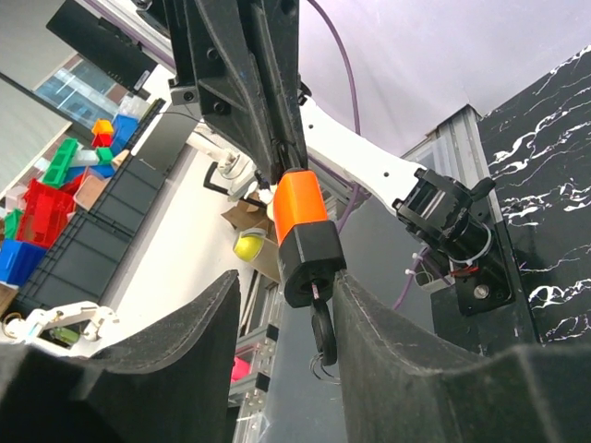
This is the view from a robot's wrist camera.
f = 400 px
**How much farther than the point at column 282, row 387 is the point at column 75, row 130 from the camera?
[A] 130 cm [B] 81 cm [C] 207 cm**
[C]

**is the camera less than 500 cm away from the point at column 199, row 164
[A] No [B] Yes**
[B]

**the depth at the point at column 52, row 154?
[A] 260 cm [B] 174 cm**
[A]

